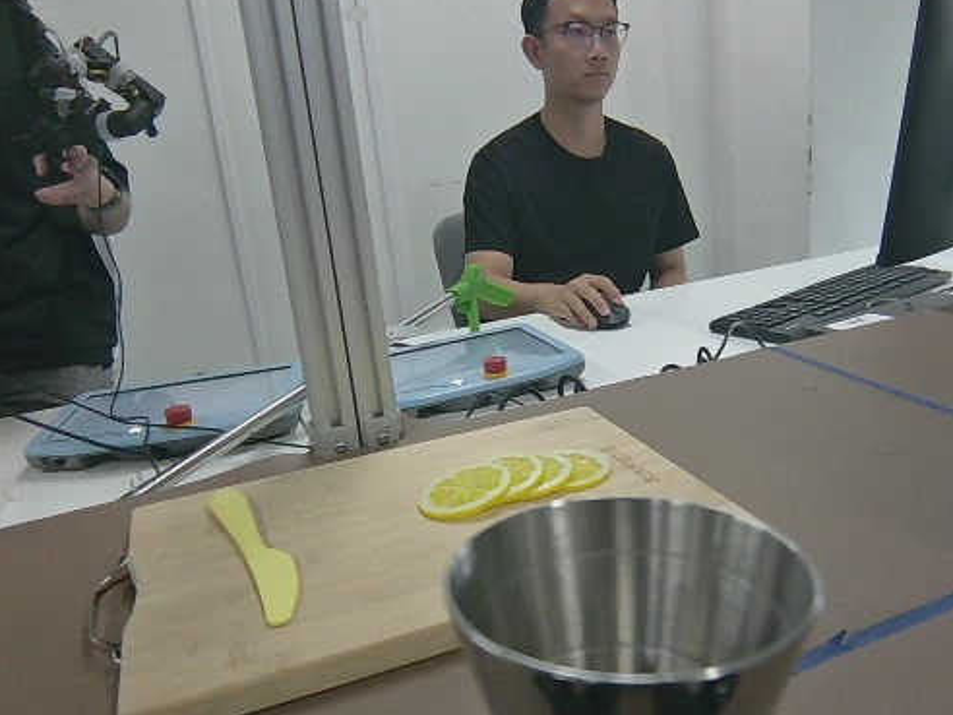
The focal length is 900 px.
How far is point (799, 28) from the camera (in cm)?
230.0
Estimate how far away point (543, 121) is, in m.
1.814
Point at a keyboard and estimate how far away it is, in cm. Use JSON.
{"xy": [870, 285], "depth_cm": 140.1}
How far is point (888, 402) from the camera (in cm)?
70.4
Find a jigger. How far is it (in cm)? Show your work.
Pixel: (673, 698)
Edges: (477, 678), (787, 678)
Size in the image = 787 - 477 = 310 px
Physical size: about 6.7 cm
Distance = focal length * physical size / size in the image = 900 * 6.7 / 310 = 19.5 cm
